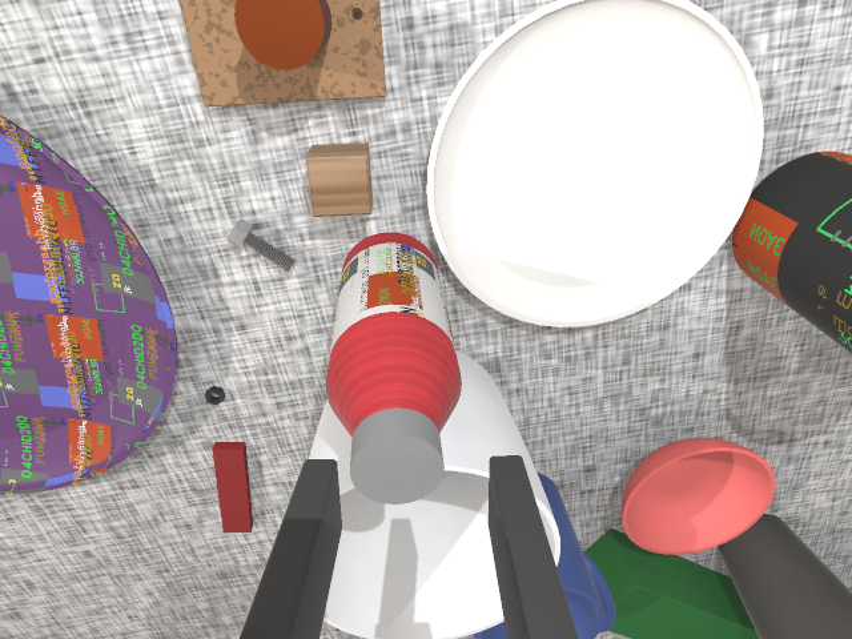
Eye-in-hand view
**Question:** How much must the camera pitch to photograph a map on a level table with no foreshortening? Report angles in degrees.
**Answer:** 30°

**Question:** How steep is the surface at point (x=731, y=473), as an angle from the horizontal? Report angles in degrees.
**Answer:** 42°

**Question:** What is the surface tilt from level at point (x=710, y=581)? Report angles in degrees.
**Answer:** 90°

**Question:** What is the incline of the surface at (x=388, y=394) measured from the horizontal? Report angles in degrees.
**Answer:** 65°

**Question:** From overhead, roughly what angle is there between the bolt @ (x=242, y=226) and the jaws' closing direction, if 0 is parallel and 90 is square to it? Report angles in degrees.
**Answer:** 40°

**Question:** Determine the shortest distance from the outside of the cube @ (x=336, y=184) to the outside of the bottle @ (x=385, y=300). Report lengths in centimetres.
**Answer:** 2 cm

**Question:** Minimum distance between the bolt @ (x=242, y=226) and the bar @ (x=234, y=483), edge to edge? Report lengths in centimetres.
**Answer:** 13 cm

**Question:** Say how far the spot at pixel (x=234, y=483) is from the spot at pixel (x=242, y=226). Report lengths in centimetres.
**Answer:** 18 cm

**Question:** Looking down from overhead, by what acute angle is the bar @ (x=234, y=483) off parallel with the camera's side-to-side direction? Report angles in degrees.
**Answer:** 85°

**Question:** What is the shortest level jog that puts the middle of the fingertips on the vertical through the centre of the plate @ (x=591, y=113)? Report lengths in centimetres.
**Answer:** 10 cm

